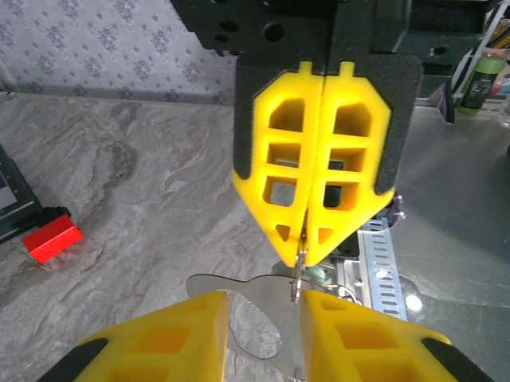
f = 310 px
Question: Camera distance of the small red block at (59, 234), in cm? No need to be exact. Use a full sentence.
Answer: The distance from the camera to the small red block at (59, 234) is 41 centimetres.

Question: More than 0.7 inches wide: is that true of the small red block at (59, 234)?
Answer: Yes.

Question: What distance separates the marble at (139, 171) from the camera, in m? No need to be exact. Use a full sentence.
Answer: The camera is separated from the marble at (139, 171) by 0.53 metres.

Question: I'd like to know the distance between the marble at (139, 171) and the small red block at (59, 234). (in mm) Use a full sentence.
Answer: The distance from the marble at (139, 171) to the small red block at (59, 234) is 162 millimetres.

